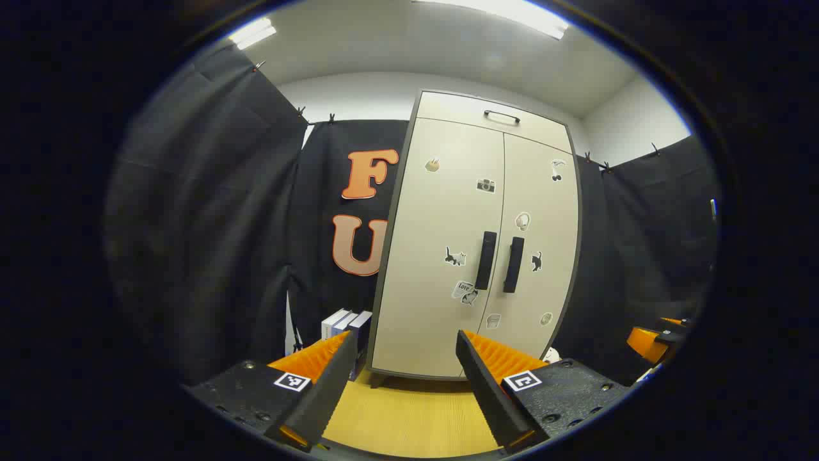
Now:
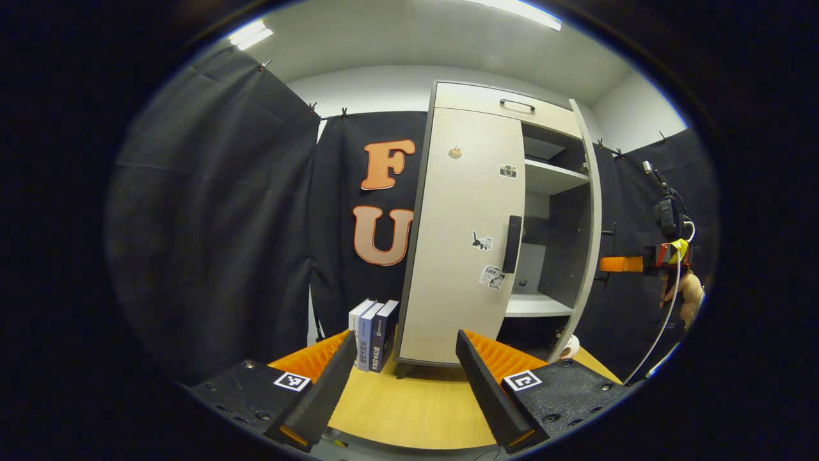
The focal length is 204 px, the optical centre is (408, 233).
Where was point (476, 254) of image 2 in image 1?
[450, 269]
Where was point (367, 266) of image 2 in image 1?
[345, 275]
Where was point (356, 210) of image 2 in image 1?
[335, 218]
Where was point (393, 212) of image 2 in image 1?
[372, 223]
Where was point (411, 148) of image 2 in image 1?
[394, 158]
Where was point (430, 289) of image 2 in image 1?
[401, 302]
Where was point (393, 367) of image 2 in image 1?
[366, 376]
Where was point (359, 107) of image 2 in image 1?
[347, 113]
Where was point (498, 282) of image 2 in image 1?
[470, 297]
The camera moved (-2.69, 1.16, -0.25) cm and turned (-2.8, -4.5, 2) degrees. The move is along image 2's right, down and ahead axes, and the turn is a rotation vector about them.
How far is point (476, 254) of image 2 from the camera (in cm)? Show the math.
Same point in image 1: (450, 269)
Lens distortion: small
Without the rotation = (450, 269) rotated by (2.8, 4.5, -2) degrees = (468, 258)
Shift in x = 468 - 476 = -8 px, too small to triangulate
Depth ~ 46.3 cm
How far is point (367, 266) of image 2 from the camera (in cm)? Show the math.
Same point in image 1: (345, 275)
Lens distortion: too large to triangulate
Depth ~ 100.7 cm
